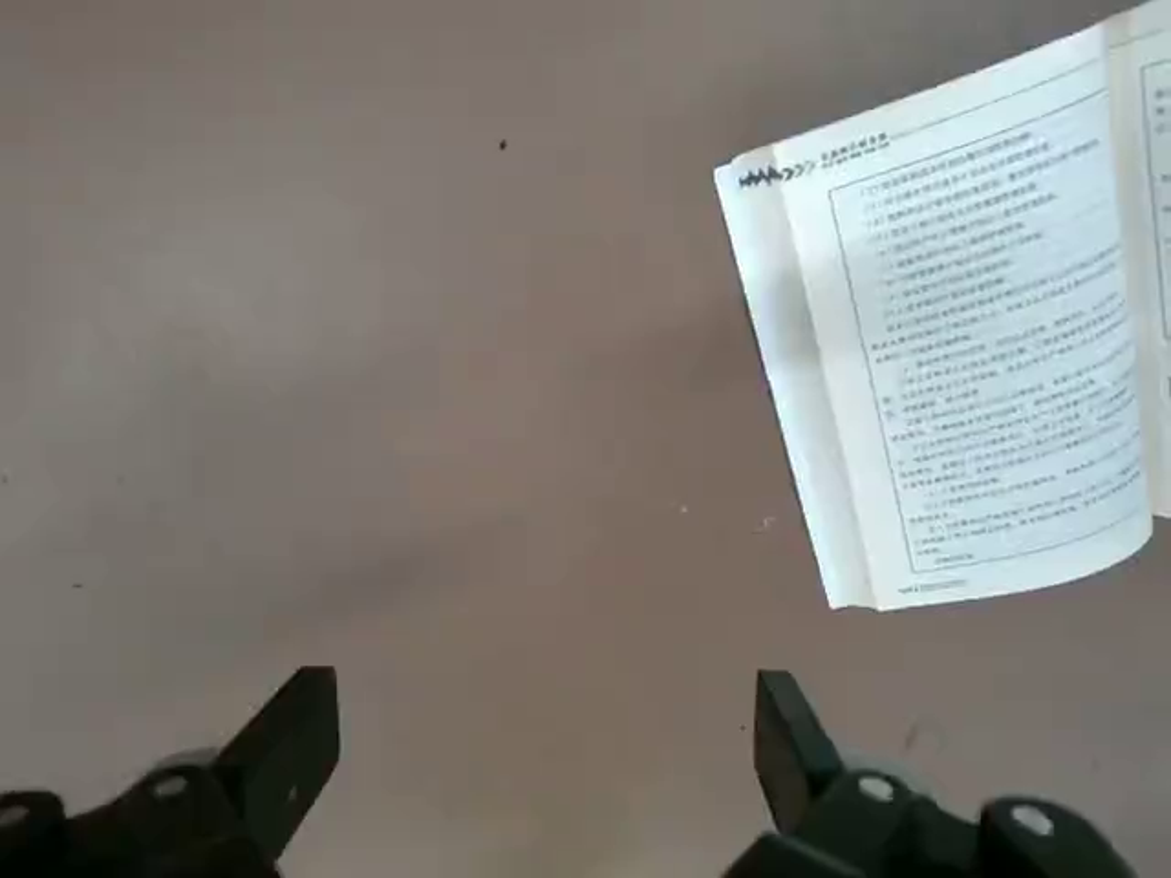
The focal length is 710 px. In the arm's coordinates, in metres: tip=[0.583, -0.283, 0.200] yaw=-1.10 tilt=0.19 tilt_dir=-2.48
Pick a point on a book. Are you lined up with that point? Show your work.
Book: pixel (954, 251)
Spot straight below the gripper: (563, 422)
Gap right in the picture ≈ 0.164 m
Gap up in the picture ≈ 0.082 m
Picture right, in the arm's axes = (cos(yaw), sin(yaw)) = (cos(-1.10), sin(-1.10)) = (0.454, -0.891)
Picture up, in the arm's axes = (-sin(yaw), cos(yaw)) = (0.891, 0.454)
Move = gap right × picture right + gap up × picture up = 0.164 × (0.454, -0.891) + 0.082 × (0.891, 0.454) = (0.148, -0.109) m
New position = tip + move = (0.583, -0.283) + (0.148, -0.109) = (0.731, -0.392) m
Length of the move = √(0.148² + (-0.109)²) = 0.184 m
Lined up (within 0.02 m)? 0.184 ≥ 0.02, so no
